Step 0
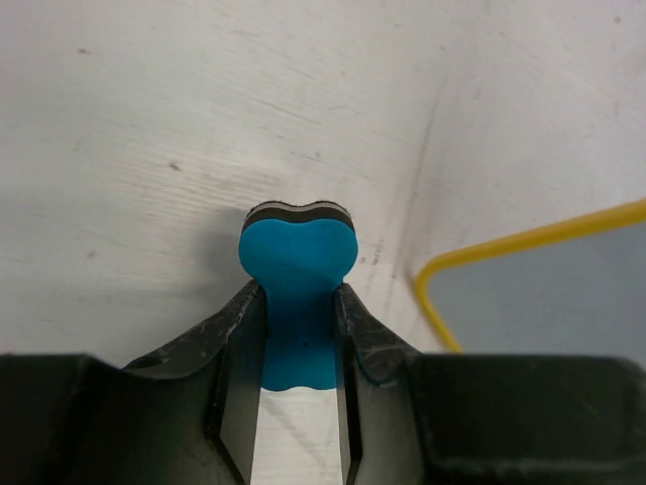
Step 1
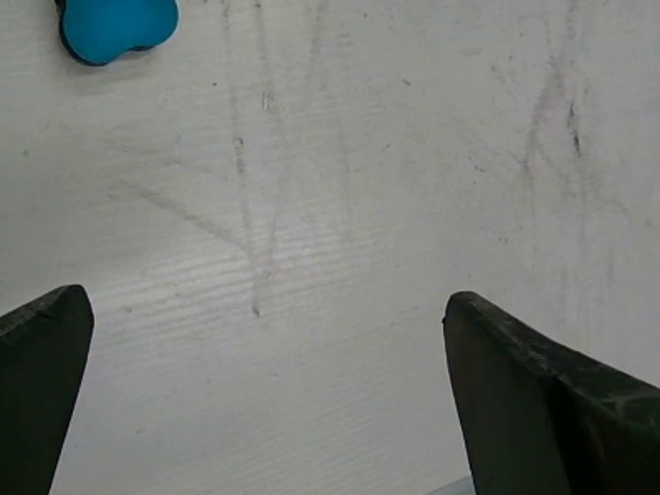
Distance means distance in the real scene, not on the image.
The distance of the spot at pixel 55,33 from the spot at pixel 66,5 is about 0.019 m.
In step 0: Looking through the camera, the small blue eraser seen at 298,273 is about 0.130 m away.
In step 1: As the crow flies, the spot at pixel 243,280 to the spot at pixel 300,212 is 0.037 m.
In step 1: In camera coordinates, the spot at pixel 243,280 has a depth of 0.267 m.
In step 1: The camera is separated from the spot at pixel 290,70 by 0.261 m.
